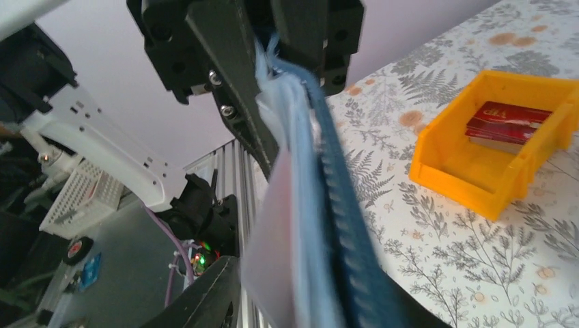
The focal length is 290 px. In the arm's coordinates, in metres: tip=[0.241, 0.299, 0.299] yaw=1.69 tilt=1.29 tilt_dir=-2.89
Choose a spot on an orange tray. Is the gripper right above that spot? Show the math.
Orange tray: pixel (481, 175)
Spot straight below the gripper: below the picture
Offset right in the picture ≈ 0.141 m
Offset up in the picture ≈ 0.236 m
Picture right, in the arm's axes = (cos(yaw), sin(yaw)) = (cos(1.69), sin(1.69)) = (-0.119, 0.993)
Picture up, in the arm's axes = (-sin(yaw), cos(yaw)) = (-0.993, -0.119)
Move = offset right × picture right + offset up × picture up = 0.141 × (-0.119, 0.993) + 0.236 × (-0.993, -0.119) = (-0.251, 0.112) m
Goal = tip + move = (0.241, 0.299) + (-0.251, 0.112) = (-0.010, 0.411) m
Distance to move = √((-0.251)² + 0.112²) = 0.275 m
Lined up (within 0.02 m)? 0.275 ≥ 0.02, so no
